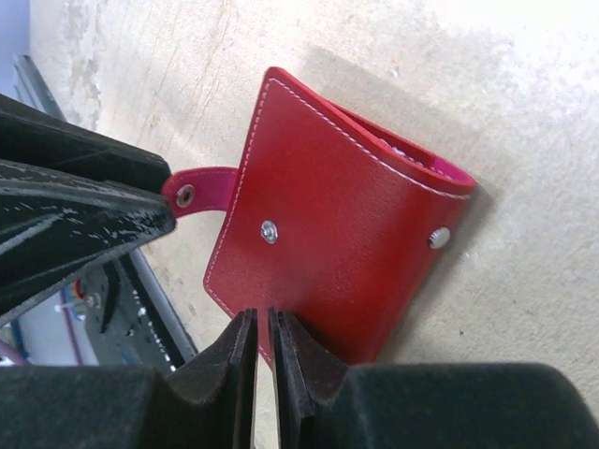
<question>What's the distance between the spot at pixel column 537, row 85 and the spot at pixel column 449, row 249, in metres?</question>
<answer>0.046 metres.</answer>
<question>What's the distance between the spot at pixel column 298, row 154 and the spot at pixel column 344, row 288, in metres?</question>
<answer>0.043 metres.</answer>
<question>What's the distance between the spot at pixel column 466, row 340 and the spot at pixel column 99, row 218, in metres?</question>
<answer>0.116 metres.</answer>
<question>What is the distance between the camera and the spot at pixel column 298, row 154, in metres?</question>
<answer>0.126 metres.</answer>
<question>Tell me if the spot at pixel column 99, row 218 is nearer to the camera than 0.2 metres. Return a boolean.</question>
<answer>True</answer>
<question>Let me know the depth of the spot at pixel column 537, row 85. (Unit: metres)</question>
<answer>0.098 metres.</answer>
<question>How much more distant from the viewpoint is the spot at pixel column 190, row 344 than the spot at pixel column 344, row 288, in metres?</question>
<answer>0.124 metres.</answer>
